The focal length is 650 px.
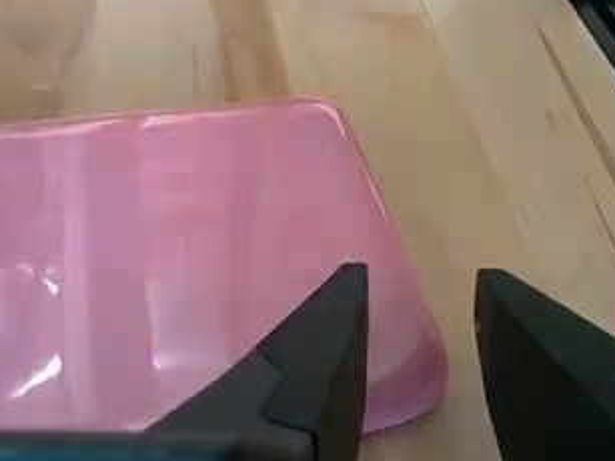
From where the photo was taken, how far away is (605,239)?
143mm

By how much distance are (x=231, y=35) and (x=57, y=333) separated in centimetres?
8.5

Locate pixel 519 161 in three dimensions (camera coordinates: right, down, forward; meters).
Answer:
(0.051, -0.017, 0.152)

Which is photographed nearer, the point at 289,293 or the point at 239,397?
the point at 239,397

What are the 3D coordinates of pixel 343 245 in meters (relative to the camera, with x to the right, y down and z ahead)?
(0.007, 0.003, 0.128)

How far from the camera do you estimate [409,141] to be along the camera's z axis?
0.486 ft

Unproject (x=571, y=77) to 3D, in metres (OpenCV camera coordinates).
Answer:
(0.074, -0.043, 0.174)

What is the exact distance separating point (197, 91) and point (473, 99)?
0.069m

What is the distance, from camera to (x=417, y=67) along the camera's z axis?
16.4cm

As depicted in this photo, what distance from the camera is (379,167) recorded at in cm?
14.2

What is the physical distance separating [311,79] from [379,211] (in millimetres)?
42

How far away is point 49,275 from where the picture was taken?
11.6 centimetres

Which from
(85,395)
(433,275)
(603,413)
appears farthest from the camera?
(433,275)

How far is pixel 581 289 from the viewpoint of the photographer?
13.4 centimetres

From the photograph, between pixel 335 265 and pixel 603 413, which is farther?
pixel 335 265

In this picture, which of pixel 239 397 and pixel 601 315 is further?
pixel 601 315

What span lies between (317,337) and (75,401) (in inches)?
1.87

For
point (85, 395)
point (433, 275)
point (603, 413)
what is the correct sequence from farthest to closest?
1. point (433, 275)
2. point (85, 395)
3. point (603, 413)

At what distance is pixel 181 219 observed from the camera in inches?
4.98

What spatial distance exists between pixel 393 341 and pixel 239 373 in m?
0.052

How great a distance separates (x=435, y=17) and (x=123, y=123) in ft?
0.307

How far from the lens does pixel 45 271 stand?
117mm

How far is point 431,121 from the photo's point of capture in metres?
0.154
